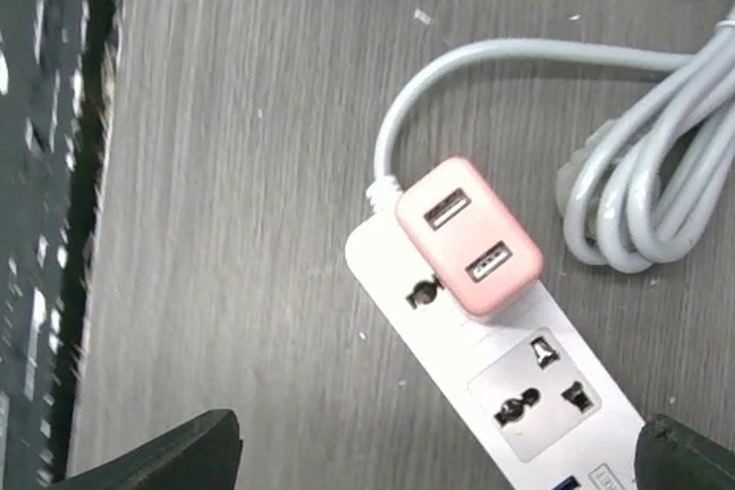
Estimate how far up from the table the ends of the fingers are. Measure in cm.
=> approximately 11.0 cm
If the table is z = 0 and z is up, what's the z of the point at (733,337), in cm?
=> approximately 0.0 cm
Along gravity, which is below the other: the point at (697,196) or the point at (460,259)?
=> the point at (697,196)
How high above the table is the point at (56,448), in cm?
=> approximately 0.0 cm
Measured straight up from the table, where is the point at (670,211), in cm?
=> approximately 3.3 cm
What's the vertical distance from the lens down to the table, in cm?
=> approximately 25.9 cm
